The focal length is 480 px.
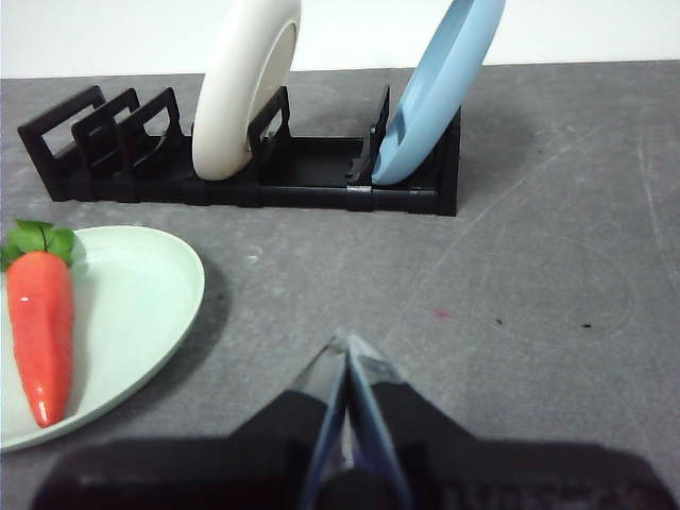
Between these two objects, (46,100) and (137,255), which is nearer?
(137,255)

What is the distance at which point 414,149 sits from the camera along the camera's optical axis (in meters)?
0.35

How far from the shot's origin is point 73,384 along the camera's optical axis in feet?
0.97

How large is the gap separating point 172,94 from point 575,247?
0.42 meters

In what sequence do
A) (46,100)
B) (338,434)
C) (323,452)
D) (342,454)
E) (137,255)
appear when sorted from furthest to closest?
1. (46,100)
2. (137,255)
3. (342,454)
4. (338,434)
5. (323,452)

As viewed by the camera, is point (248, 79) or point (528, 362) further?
point (248, 79)

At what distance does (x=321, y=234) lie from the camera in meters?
0.40

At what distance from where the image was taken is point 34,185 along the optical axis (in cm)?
51.5

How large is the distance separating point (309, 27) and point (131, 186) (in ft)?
1.33

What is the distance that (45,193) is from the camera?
0.50 m

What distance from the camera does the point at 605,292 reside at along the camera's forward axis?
12.70 inches

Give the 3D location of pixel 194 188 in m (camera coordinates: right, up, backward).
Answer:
(-0.143, 0.061, -0.448)

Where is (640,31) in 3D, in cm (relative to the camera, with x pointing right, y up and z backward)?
(39.6, 30.2, -65.1)

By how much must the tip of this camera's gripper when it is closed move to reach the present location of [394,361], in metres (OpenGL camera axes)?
(0.028, -0.040, -0.158)

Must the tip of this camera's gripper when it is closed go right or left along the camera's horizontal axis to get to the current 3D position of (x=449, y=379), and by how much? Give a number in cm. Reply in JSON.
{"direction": "right", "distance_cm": 5.9}

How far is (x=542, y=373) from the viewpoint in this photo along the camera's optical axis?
0.28 m

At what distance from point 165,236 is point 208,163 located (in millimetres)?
75

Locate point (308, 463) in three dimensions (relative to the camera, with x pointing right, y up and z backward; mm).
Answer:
(-6, -32, -73)

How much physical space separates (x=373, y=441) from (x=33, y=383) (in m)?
0.26

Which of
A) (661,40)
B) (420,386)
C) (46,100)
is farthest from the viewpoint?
(46,100)

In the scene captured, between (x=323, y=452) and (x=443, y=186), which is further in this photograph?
(x=443, y=186)

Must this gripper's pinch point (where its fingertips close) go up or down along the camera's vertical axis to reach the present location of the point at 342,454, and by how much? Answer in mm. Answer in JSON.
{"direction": "down", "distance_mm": 75}

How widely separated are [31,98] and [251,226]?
1.861ft

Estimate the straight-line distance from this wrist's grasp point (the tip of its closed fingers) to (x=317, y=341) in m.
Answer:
0.18

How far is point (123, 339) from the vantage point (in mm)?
320

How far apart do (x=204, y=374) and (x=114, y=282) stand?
130 millimetres

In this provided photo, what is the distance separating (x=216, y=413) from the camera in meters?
0.27
